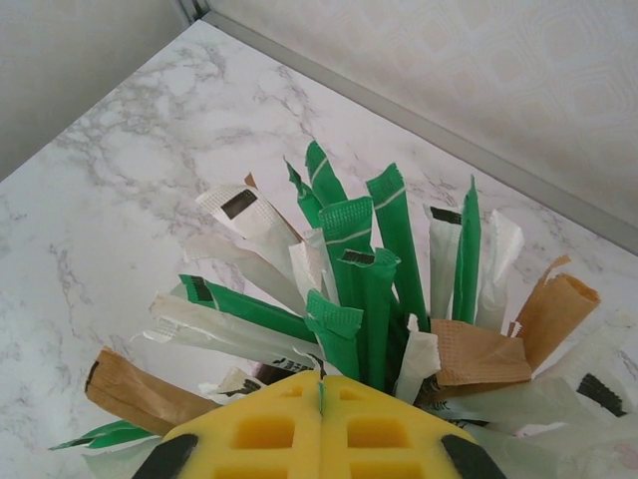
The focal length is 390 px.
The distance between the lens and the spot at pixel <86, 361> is 35.0 centimetres.
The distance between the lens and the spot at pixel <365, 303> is 10.0 centimetres.
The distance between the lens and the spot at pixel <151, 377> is 10.9 centimetres.
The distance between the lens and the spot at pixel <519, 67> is 27.9 centimetres.
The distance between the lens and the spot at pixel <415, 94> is 38.5 centimetres.
